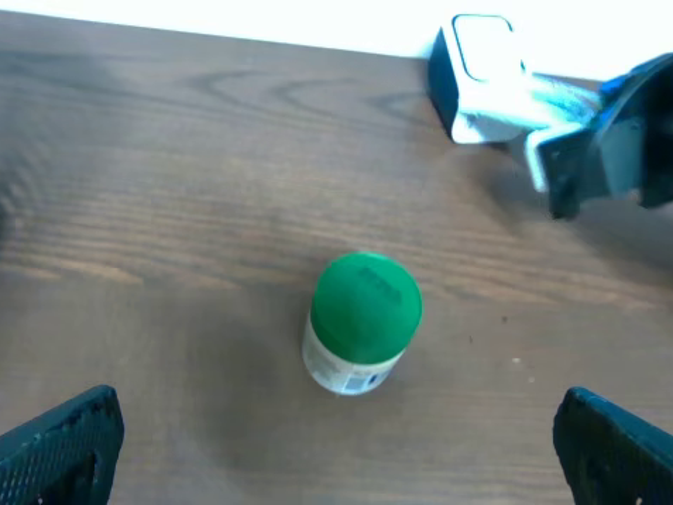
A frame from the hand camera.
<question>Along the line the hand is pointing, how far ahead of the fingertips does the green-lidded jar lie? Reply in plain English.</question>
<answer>The gripper's remaining advance to be level with the green-lidded jar is 15.0 centimeters.</answer>
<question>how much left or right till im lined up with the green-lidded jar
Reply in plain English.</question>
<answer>Lining my fingers up with the green-lidded jar takes a sideways move of 1.7 centimeters to the right.</answer>
